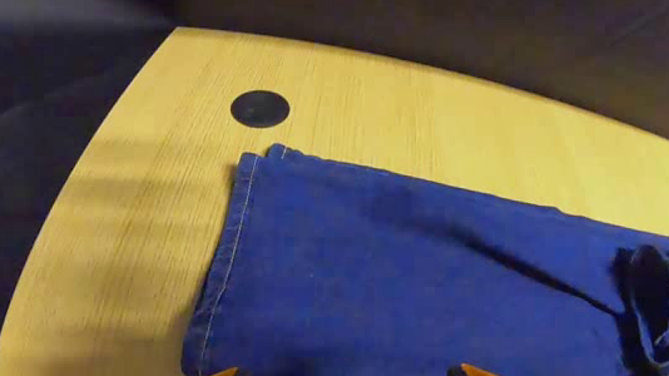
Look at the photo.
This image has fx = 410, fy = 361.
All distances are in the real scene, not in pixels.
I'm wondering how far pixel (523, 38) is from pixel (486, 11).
They're about 2.3 inches apart.
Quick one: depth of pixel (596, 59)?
Roughly 13.9 inches.
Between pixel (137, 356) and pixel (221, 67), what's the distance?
About 12.3 inches.
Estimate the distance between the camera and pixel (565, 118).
Maybe 17.3 inches.
